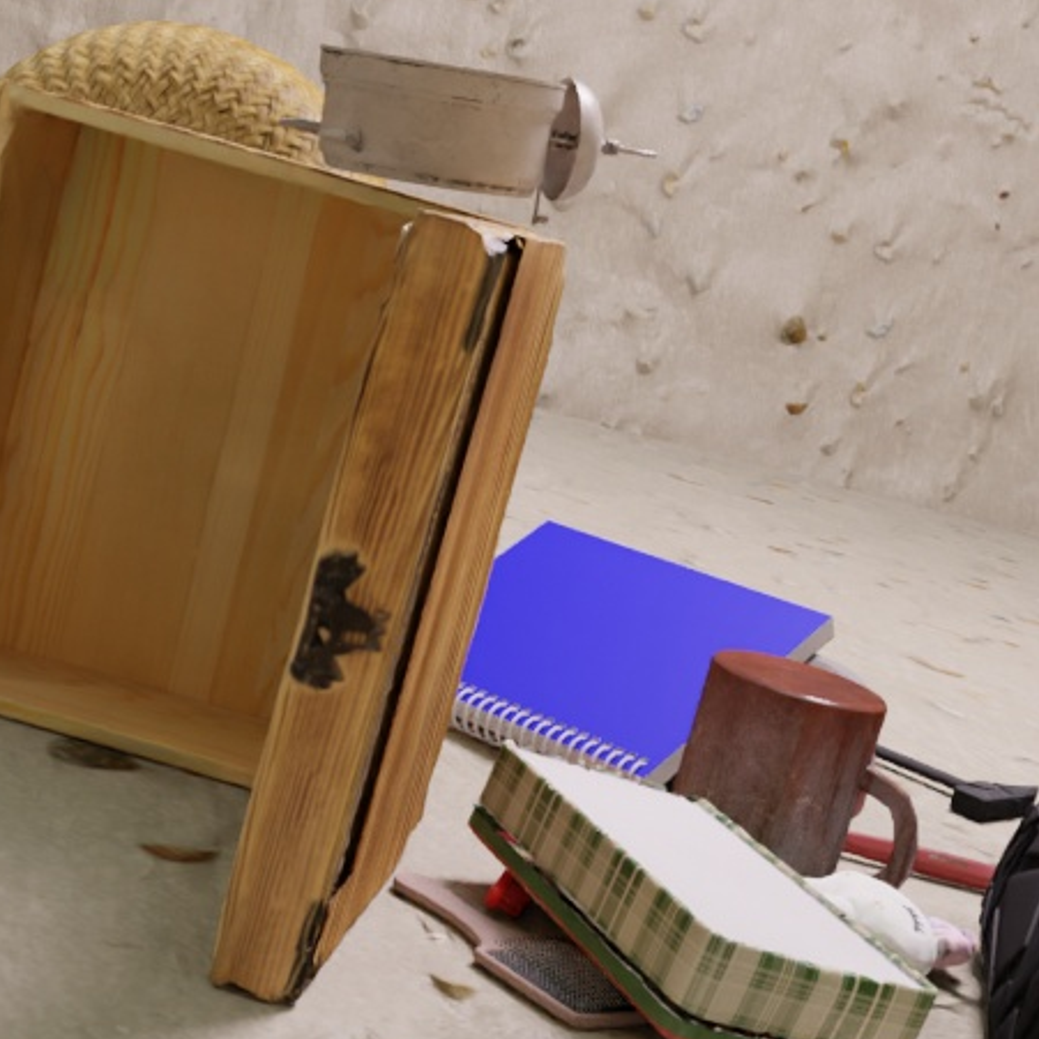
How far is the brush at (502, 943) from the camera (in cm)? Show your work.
Opposite edges: (416, 874), (618, 1030)
True size across the line of sight ≈ 10.0 cm
Size in the image = √((618 - 416)² + (1030 - 874)²) = 255 px
Focal length ≈ 2110 px
Distance = focal length × true size / size in the image = 2110 × 10.0 / 255 = 82.7 cm
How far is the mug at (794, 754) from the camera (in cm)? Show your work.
Opposite edges: (680, 755), (918, 836)
True size across the line of sight ≈ 11.9 cm
Size in the image = √((918 - 680)² + (836 - 755)²) = 251 px
Distance = focal length × true size / size in the image = 2110 × 11.9 / 251 = 100.0 cm
